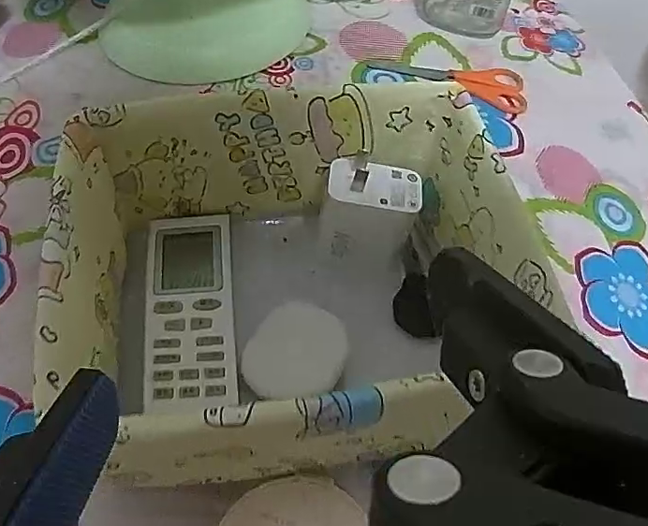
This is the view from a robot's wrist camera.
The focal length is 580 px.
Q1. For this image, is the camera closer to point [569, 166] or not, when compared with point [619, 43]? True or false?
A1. true

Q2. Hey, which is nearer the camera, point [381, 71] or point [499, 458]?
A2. point [499, 458]

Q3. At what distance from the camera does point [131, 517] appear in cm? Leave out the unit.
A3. 24.4

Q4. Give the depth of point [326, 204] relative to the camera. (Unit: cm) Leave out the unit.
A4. 28.0

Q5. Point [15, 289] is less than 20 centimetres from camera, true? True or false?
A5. false

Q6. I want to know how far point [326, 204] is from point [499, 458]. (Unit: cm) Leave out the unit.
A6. 22.1

